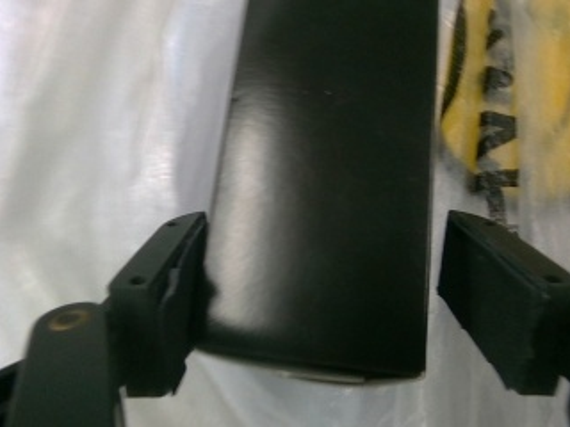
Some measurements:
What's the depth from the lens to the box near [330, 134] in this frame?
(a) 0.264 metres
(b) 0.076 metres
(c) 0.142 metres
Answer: (b)
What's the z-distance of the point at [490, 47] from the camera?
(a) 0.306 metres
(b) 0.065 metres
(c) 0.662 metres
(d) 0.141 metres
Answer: (d)
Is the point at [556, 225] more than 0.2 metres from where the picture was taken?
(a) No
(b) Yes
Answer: (a)
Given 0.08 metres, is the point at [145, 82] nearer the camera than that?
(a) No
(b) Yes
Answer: (a)
